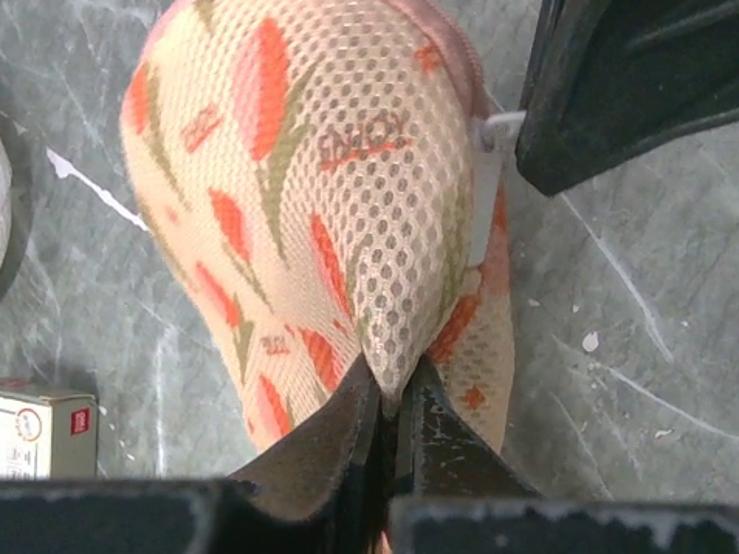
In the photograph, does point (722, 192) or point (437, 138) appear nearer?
point (437, 138)

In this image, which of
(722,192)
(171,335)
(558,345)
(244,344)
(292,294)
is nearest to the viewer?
(292,294)

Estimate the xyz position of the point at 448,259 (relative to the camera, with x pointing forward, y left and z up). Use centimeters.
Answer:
(11.6, -1.4, 0.3)

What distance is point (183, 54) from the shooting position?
0.165 m

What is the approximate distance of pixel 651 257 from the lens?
261 mm

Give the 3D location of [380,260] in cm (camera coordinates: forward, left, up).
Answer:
(11.8, -0.2, 0.3)

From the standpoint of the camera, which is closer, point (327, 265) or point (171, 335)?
point (327, 265)

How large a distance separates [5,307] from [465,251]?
1.193 feet

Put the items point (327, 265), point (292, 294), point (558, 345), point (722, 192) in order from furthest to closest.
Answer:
1. point (558, 345)
2. point (722, 192)
3. point (292, 294)
4. point (327, 265)

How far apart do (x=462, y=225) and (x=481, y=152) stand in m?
0.013

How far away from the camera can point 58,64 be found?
38.0 centimetres

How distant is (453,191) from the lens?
115 millimetres

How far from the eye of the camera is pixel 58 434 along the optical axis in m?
0.352

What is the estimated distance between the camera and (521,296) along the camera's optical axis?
0.929 ft

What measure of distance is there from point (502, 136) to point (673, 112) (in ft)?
0.100

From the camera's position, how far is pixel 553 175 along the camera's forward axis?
128 mm

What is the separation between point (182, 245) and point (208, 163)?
3.1 cm

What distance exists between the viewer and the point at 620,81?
0.360 ft

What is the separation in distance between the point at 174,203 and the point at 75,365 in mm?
241

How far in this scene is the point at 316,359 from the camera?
0.561 feet

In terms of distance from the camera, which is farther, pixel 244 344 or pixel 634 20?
pixel 244 344

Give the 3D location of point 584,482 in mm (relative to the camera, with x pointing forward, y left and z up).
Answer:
(274, -91, -87)

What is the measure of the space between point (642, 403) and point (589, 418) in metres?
0.023
